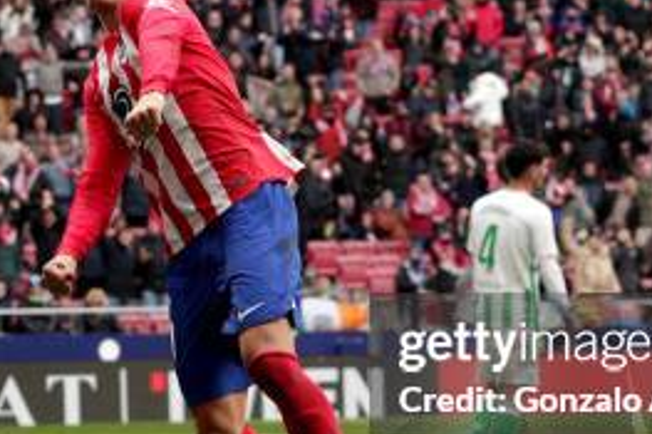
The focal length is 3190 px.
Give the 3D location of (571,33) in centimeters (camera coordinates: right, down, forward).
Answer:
(346, -259, 4520)

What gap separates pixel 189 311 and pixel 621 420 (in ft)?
50.5

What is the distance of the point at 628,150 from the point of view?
42474 mm

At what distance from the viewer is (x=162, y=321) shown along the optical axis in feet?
117

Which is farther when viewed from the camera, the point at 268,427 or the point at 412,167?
the point at 412,167

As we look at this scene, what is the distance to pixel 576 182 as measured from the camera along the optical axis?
4114 cm

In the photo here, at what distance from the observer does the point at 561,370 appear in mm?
25479

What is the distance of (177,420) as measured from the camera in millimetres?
34512

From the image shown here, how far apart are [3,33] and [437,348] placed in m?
13.5

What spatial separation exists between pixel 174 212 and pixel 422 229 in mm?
27989

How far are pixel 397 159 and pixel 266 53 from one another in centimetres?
314

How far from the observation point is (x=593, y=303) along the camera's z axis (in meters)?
27.5

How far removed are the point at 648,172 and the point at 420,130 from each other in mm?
2972

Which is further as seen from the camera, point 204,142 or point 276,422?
point 276,422

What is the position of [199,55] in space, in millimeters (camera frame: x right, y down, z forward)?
(-438, -558, 11051)

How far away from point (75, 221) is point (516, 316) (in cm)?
935

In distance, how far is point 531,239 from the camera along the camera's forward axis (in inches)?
793

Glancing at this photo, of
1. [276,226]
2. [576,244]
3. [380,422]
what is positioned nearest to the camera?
[276,226]

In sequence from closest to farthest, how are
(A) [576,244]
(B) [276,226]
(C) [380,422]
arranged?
1. (B) [276,226]
2. (C) [380,422]
3. (A) [576,244]

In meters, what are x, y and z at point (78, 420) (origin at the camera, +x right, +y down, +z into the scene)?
(-2.67, 2.19, 34.39)

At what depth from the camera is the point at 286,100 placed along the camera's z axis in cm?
4090

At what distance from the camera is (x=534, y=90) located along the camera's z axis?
42182 millimetres

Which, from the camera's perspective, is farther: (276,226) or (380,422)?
(380,422)
